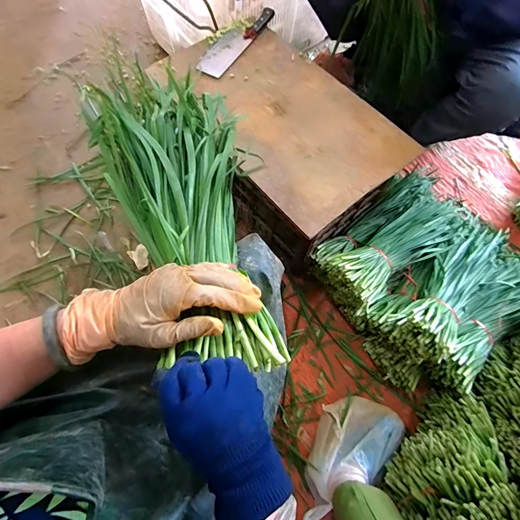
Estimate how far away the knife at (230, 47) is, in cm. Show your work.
Opposite edges: (266, 7), (205, 74)
Physical size across the view ≈ 22.2 cm
Size in pixels = sqrt((266 - 205)^2 + (74 - 7)^2) = 91 px
Focal length ≈ 330 px
Depth = focal length * physical size / size in pixels = 330 * 22.2 / 91 = 80.5 cm
